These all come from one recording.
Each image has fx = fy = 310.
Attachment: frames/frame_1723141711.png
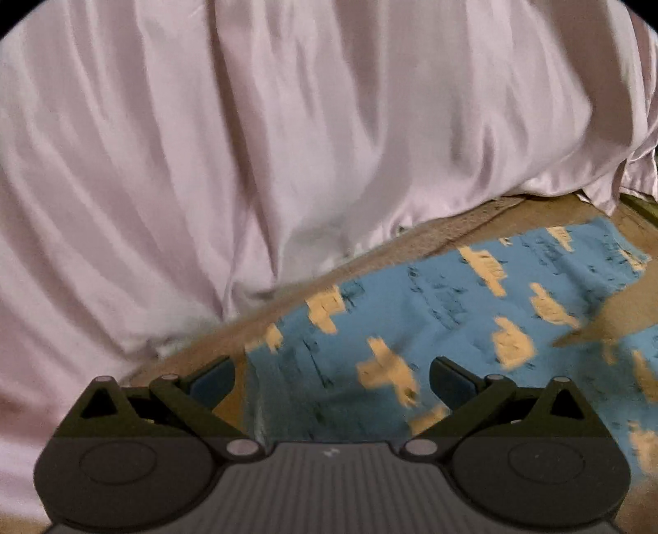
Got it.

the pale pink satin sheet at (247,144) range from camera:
21 cm
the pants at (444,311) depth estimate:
28 cm
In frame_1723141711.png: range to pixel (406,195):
38 cm
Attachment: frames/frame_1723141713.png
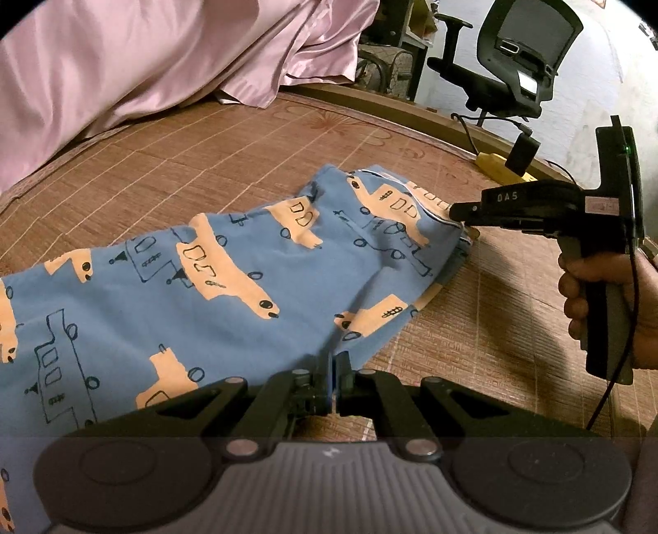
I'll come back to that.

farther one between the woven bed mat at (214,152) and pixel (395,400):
The woven bed mat at (214,152)
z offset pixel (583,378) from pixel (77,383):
7 cm
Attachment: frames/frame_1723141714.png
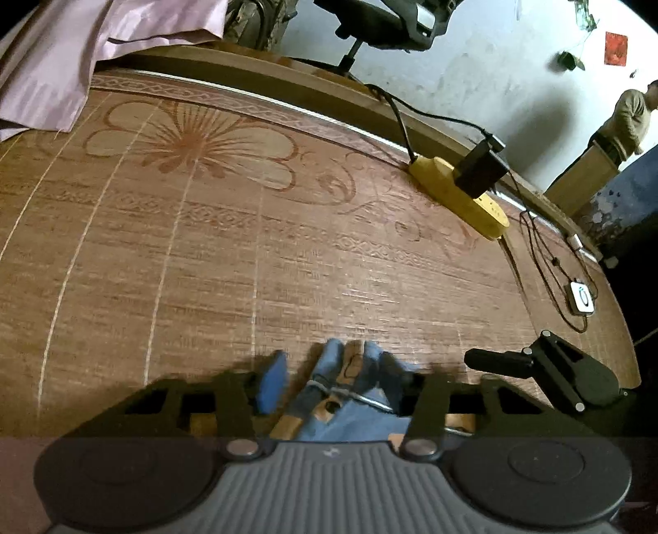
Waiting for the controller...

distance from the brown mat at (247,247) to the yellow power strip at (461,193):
27 cm
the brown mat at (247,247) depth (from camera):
18 cm
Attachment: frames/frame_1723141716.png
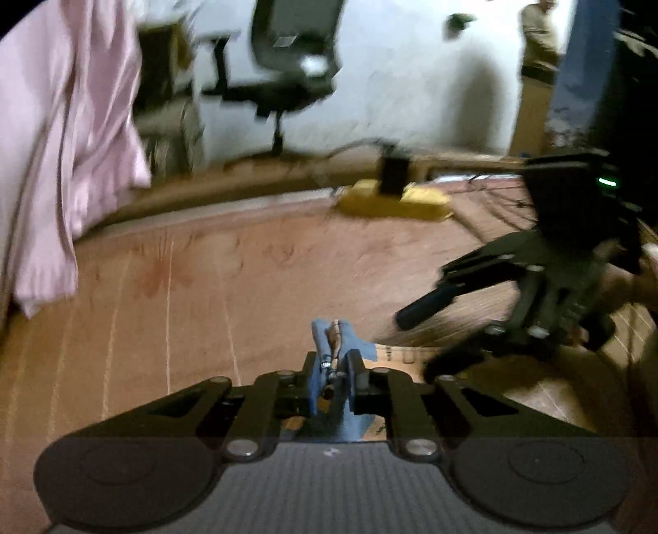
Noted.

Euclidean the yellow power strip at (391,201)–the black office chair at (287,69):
77 cm
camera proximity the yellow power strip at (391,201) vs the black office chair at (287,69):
The yellow power strip
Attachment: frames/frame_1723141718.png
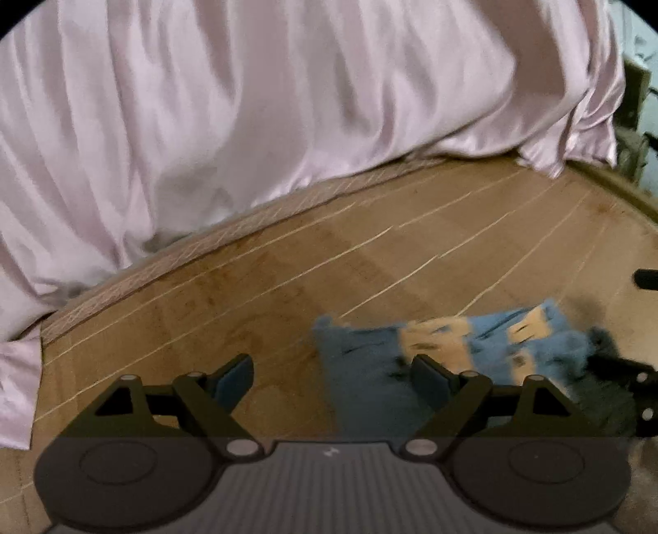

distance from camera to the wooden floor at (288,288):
27 cm
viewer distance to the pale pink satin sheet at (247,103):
26 cm
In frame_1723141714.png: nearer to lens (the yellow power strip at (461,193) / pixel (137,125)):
Pixel (137,125)
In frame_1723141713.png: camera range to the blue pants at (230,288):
18 cm
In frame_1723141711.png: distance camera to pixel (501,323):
25 cm
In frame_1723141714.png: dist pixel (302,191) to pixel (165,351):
16 cm
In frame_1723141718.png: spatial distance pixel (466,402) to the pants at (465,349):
13 cm
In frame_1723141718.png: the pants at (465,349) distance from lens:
19 cm
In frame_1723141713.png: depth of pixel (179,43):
29 cm
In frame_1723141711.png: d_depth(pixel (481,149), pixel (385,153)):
6 cm
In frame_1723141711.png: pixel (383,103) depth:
22 cm
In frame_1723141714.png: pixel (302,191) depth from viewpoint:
23 cm
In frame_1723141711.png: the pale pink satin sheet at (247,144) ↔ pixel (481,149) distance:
31 cm
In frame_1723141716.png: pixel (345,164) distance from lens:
45 cm
